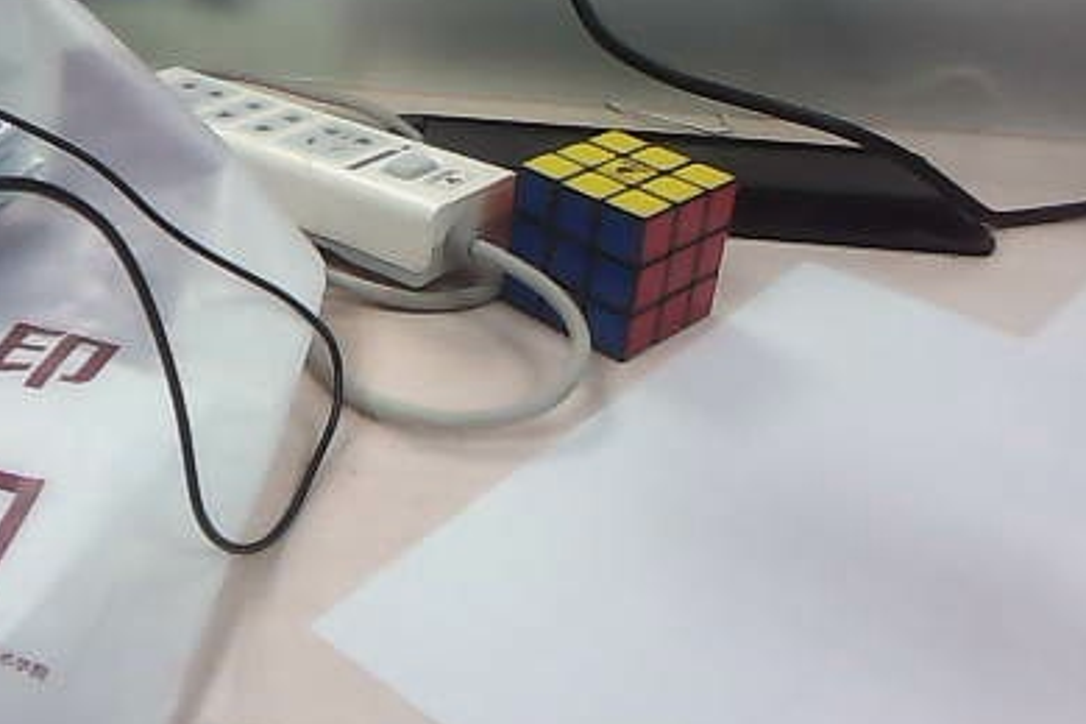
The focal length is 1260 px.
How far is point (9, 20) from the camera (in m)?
0.495
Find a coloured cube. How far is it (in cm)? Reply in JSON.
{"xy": [622, 218], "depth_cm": 42.9}
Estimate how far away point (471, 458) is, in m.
0.395
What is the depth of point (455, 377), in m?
0.434
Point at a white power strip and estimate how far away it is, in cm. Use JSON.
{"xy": [399, 204], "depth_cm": 46.0}
